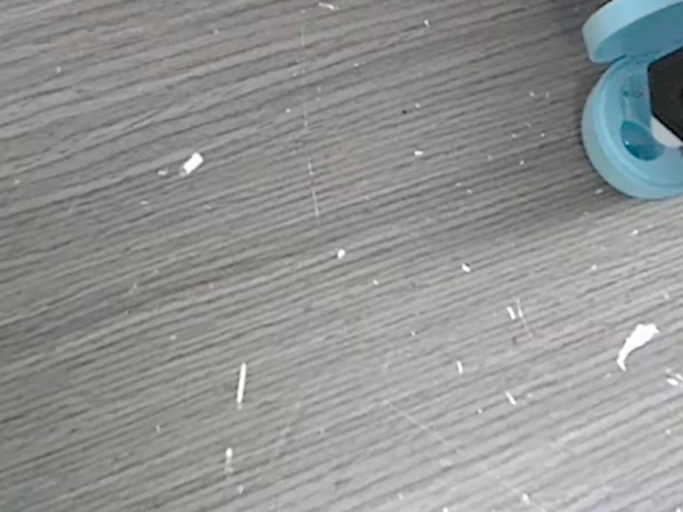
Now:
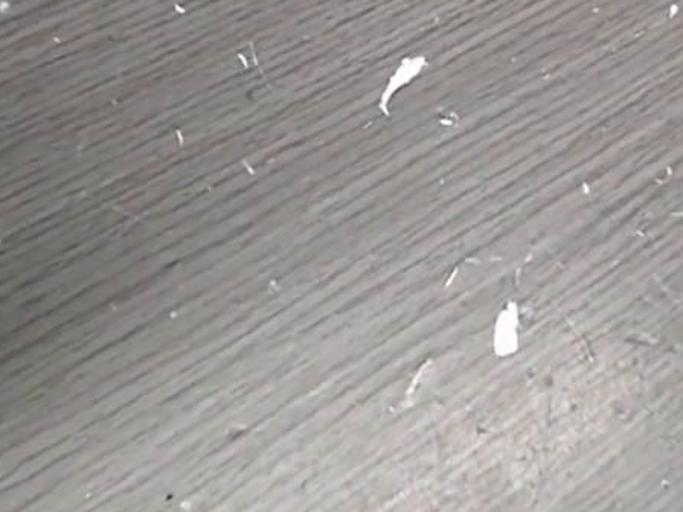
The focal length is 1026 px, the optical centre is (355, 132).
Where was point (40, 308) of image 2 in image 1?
[346, 488]
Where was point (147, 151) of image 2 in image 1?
[435, 376]
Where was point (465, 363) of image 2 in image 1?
out of view
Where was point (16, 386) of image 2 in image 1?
out of view
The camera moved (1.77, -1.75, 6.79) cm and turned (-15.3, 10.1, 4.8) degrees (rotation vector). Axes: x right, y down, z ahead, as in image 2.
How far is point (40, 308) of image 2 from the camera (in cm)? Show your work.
Match in image 1: (346, 488)
Lens distortion: small, but non-square pixels can throw off triangulation
Depth ~ 20.5 cm
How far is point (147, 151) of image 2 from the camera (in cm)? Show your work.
Match in image 1: (435, 376)
Lens distortion: small, but non-square pixels can throw off triangulation
Depth ~ 21.6 cm
